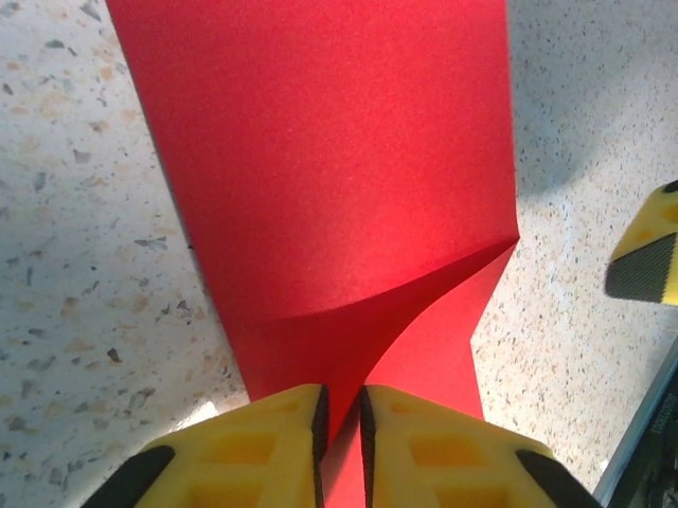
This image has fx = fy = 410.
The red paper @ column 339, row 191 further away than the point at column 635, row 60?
nope

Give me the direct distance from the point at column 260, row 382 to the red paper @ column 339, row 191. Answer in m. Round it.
roughly 0.06 m

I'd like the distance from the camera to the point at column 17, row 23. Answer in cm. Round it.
roughly 8 cm

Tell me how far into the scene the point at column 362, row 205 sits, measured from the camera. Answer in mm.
roughly 129 mm

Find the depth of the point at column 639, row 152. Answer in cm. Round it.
roughly 28 cm

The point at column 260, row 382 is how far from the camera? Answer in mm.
roughly 111 mm

